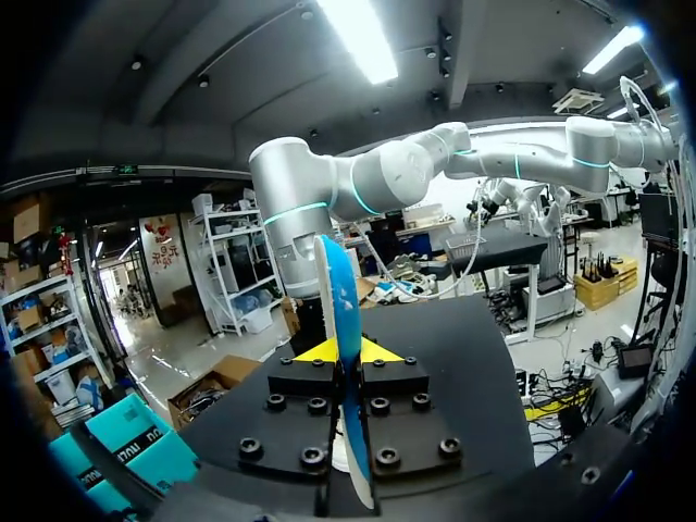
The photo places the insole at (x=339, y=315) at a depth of 0.1 m.
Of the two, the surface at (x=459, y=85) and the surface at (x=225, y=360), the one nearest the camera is the surface at (x=225, y=360).
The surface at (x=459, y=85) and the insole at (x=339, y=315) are 4.2 m apart.
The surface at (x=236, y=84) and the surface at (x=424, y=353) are 3.6 m apart.
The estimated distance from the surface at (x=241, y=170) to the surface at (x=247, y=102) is 1.4 m.
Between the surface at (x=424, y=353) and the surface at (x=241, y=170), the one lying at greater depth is the surface at (x=241, y=170).
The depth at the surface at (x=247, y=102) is 2.8 m.
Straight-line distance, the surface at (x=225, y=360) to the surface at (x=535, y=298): 2.4 m.
